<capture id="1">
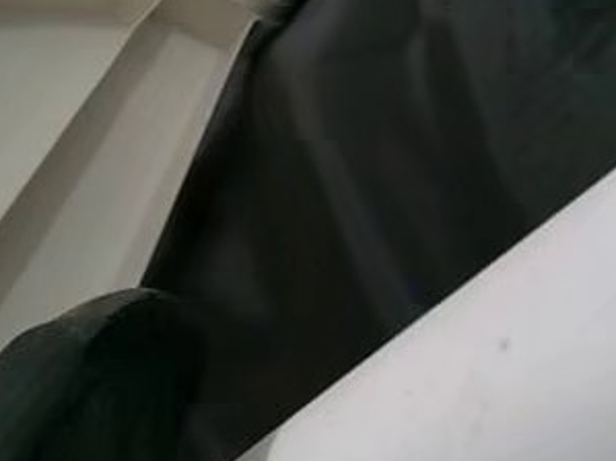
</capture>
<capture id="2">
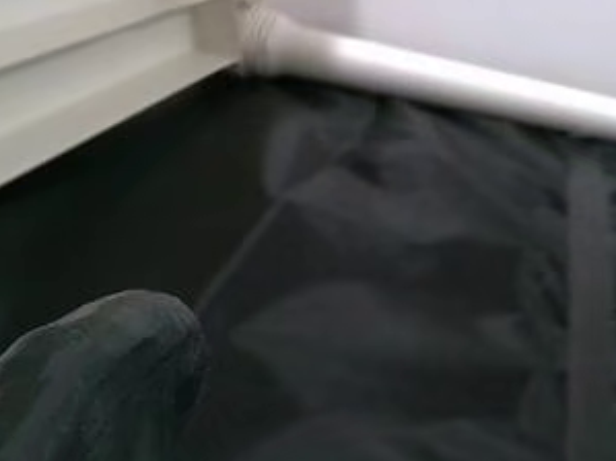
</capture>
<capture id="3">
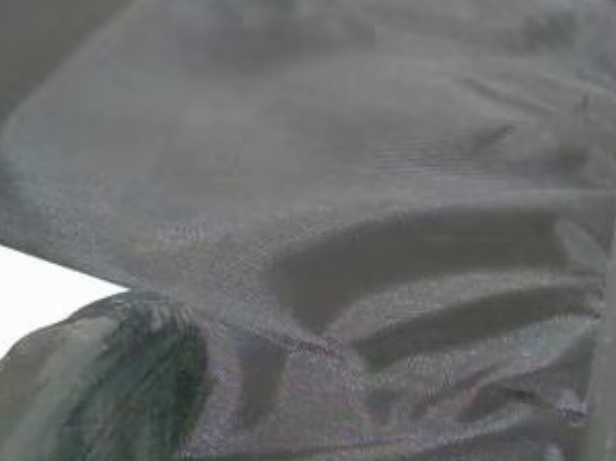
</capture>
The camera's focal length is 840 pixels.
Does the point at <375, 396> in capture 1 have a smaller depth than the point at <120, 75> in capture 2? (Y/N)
Y
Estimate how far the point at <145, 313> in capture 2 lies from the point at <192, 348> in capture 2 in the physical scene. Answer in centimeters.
1.2cm
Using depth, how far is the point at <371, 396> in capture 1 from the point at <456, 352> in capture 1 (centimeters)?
1.1cm
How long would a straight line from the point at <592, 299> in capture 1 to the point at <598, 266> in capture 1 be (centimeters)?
0.3cm
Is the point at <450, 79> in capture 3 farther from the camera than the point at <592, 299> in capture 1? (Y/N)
Y
